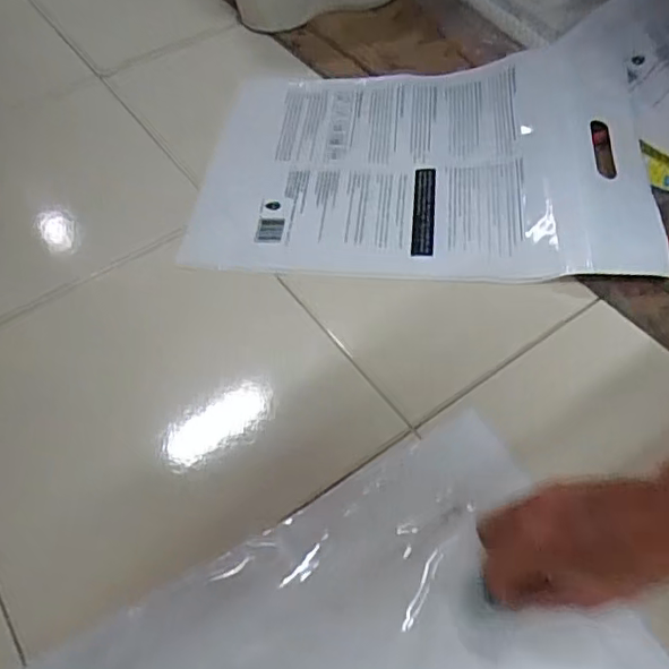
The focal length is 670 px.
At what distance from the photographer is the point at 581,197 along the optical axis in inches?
24.80

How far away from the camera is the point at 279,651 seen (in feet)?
1.401

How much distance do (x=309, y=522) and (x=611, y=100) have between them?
0.529 meters

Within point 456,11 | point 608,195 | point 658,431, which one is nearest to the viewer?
point 658,431

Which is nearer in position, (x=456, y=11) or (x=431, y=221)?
(x=431, y=221)

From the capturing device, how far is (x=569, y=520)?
372mm

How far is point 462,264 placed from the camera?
2.040ft

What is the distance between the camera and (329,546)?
18.32 inches

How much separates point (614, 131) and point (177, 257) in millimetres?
453

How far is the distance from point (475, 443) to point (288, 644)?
0.189m

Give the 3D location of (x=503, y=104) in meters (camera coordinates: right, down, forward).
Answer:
(0.183, -0.250, 0.715)

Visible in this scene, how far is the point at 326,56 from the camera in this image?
861mm

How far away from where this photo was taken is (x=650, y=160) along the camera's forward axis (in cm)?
65.6

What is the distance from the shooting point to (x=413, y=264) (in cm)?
62.8

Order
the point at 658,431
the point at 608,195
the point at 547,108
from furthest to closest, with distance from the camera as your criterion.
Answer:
the point at 547,108, the point at 608,195, the point at 658,431

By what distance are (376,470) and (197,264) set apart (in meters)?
0.263

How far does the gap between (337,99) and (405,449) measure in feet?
1.484

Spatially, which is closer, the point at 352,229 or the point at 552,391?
the point at 552,391

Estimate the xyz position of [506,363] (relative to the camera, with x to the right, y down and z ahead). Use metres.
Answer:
(0.140, 0.024, 0.539)

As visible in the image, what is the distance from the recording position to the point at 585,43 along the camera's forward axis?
74.0cm

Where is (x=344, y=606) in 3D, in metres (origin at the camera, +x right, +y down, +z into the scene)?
(0.007, 0.178, 0.443)

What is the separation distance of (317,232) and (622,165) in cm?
31.0
